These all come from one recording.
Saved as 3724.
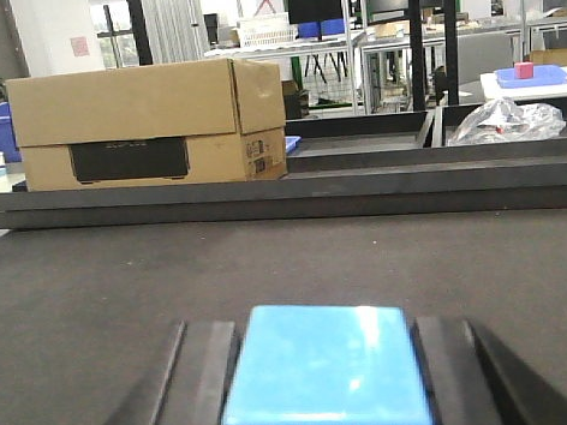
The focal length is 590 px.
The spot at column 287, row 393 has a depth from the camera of 0.087 m.
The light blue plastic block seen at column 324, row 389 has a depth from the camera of 0.087 m.
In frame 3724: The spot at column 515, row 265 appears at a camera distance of 0.771 m.
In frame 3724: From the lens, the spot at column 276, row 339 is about 0.100 m away.
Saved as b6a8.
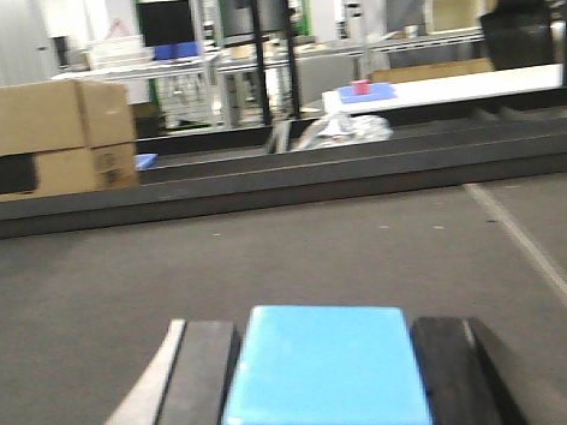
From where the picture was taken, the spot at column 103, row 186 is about 1.153 m away.
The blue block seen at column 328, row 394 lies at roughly 0.086 m from the camera.
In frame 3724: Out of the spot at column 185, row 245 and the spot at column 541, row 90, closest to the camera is the spot at column 185, row 245.
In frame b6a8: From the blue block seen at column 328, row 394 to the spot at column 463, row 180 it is 1.092 m.
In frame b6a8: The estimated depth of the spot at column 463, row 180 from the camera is 1.122 m.
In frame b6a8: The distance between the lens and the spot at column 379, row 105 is 2.193 m.
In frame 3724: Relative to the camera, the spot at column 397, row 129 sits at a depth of 1.754 m.
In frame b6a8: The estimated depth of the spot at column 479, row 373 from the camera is 0.096 m.
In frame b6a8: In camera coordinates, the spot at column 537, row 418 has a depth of 0.085 m.
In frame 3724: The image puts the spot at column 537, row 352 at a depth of 0.595 m.
